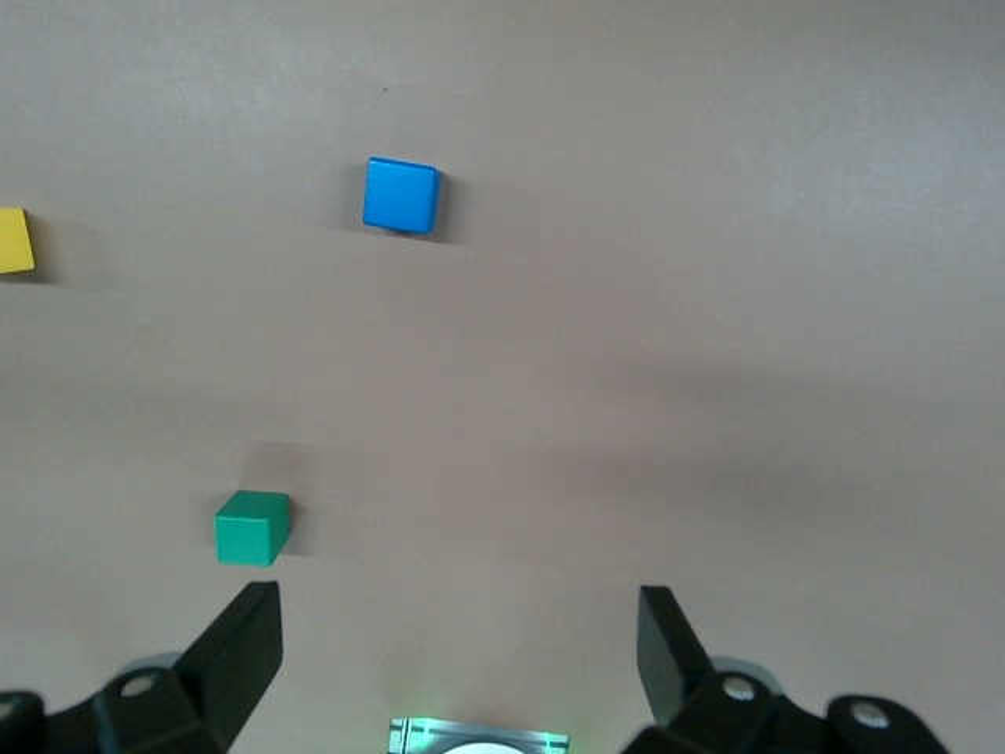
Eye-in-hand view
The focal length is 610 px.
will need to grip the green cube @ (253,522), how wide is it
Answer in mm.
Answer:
Around 65 mm, I'd say.
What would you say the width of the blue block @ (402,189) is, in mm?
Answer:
Maybe 53 mm.
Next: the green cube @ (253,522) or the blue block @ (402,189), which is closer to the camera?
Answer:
the blue block
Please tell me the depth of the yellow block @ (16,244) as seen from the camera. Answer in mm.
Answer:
494 mm or so.
